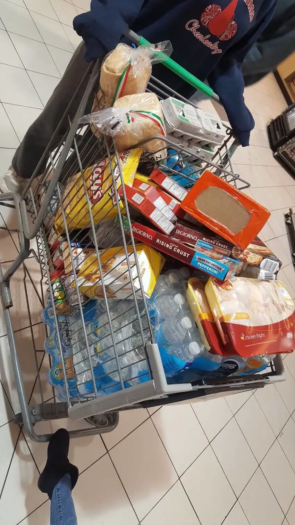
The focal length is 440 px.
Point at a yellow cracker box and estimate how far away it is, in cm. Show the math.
Position in the image: (120, 272)
Opposite edges: (78, 281), (164, 261)
Apparent span = √((164 − 78)² + (281 − 261)²) = 88 px
Actual span ≈ 24.7 cm
Distance from the camera = focal length × actual span ÷ apparent span = 440 × 24.7 ÷ 88 = 123.5 cm
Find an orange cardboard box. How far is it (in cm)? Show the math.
Position in the image: (225, 209)
Opposite edges: (192, 188), (260, 230)
Apparent span = √((260 − 192)² + (230 − 188)²) = 80 px
Actual span ≈ 22.4 cm
Distance from the camera = focal length × actual span ÷ apparent span = 440 × 22.4 ÷ 80 = 123.2 cm
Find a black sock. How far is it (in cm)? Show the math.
Position in the image: (57, 463)
Opposite edges: (50, 499), (64, 428)
Apparent span = √((64 − 50)² + (499 − 428)²) = 72 px
Actual span ≈ 23.9 cm
Distance from the camera = focal length × actual span ÷ apparent span = 440 × 23.9 ÷ 72 = 146.1 cm
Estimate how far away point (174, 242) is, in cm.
121.8
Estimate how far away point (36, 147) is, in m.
1.634
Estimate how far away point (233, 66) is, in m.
1.582
